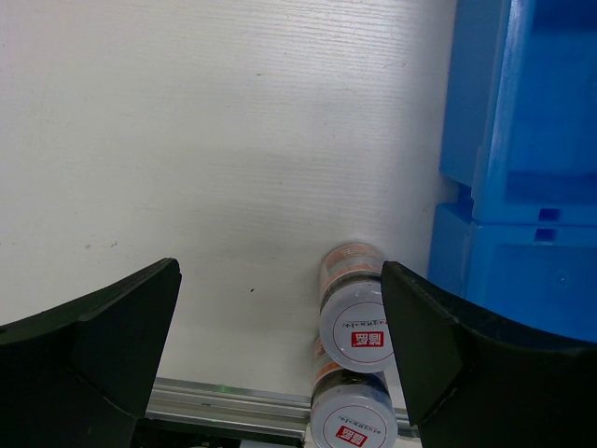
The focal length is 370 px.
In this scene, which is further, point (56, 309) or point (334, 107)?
point (334, 107)

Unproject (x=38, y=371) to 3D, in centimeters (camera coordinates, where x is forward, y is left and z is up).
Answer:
(7.0, 4.9, -2.8)

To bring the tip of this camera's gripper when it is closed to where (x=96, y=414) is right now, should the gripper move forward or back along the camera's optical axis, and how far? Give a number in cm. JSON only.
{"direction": "back", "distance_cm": 6.0}

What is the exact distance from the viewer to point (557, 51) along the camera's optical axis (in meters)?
0.263

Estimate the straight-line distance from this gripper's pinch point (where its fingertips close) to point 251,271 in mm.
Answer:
184

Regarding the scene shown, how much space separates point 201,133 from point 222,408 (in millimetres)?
273

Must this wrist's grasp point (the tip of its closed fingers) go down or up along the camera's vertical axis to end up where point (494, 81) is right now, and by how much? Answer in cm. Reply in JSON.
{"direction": "up", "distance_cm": 8.8}

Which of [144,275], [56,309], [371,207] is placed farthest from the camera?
[371,207]

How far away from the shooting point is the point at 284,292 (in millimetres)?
332

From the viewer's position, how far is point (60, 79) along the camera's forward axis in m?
0.296

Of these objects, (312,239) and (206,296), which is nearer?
(312,239)

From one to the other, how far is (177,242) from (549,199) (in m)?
0.276

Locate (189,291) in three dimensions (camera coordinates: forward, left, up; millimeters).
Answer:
(340, 94, -59)

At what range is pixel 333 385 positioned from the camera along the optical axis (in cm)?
26.0

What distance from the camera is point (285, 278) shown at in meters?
0.329

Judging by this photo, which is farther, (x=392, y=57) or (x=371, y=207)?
(x=371, y=207)

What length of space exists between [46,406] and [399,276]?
10.2cm

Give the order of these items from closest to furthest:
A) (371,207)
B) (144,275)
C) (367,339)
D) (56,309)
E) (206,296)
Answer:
(56,309), (144,275), (367,339), (371,207), (206,296)

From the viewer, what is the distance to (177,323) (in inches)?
13.79

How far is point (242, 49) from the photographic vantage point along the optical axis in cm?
28.0

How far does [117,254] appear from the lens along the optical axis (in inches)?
13.17

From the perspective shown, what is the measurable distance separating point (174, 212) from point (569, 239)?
0.280 meters

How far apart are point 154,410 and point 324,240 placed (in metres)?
0.256

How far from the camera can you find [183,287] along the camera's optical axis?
339 mm

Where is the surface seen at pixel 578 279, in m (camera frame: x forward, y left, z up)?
(0.308, -0.244, -0.044)

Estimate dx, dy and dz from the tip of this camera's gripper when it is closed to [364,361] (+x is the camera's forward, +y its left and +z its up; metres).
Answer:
(0.089, -0.053, -0.071)

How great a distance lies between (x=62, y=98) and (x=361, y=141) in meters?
0.249
